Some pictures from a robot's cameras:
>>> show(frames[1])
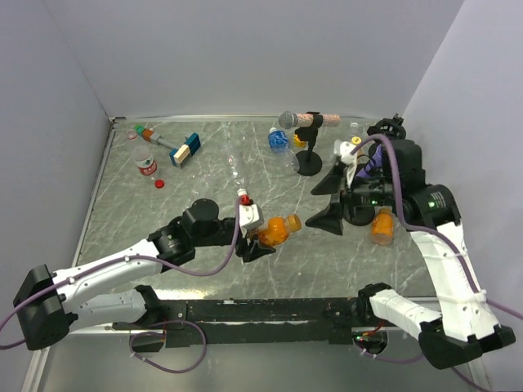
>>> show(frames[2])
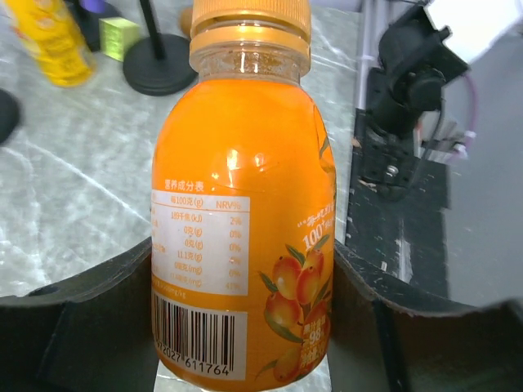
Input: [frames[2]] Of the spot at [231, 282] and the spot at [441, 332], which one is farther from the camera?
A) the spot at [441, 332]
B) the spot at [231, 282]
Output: B)
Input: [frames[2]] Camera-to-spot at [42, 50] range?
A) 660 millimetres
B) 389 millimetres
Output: B)
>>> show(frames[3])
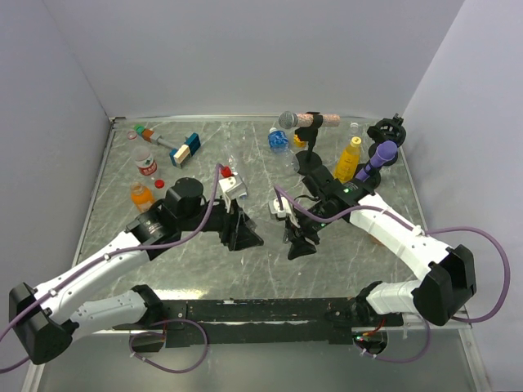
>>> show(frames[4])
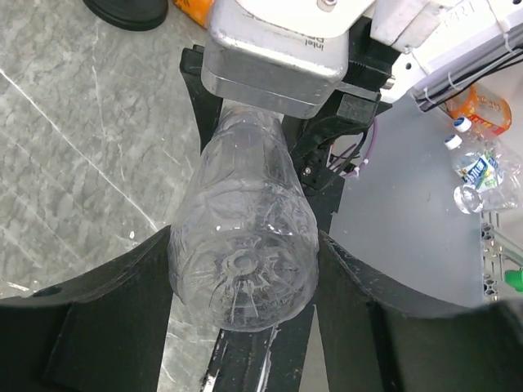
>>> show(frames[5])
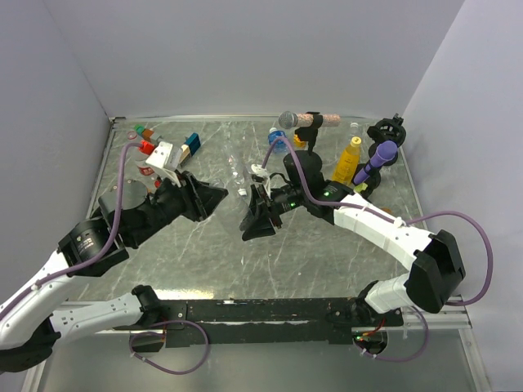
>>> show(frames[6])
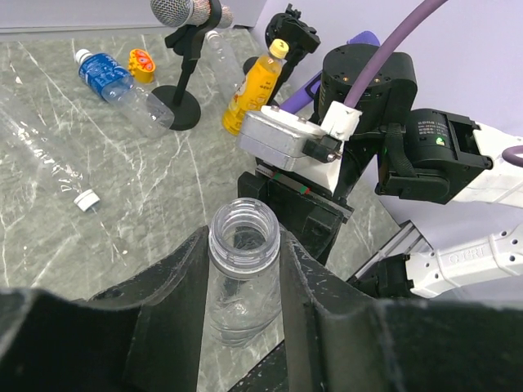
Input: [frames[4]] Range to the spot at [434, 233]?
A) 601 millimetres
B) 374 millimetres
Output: A)
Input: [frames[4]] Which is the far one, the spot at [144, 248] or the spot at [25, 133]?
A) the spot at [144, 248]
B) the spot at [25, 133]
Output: B)
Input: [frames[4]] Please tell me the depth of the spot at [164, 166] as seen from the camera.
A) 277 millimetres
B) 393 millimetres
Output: B)
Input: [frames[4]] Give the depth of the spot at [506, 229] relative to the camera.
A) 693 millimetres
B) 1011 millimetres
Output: A)
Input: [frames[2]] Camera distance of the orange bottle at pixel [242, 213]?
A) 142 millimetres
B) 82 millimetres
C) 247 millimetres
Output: B)
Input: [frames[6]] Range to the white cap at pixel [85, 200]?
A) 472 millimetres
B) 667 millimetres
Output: A)
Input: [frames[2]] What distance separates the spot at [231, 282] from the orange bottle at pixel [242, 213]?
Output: 18 millimetres
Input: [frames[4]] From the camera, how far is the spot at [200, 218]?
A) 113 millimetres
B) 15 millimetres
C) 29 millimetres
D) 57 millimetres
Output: A)
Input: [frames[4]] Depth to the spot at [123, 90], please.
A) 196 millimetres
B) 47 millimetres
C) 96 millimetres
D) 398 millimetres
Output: D)
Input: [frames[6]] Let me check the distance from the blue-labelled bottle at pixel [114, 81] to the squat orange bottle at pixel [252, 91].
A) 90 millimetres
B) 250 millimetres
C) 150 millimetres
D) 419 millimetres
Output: B)
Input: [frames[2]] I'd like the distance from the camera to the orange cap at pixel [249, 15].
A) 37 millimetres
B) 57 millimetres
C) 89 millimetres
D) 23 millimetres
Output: C)
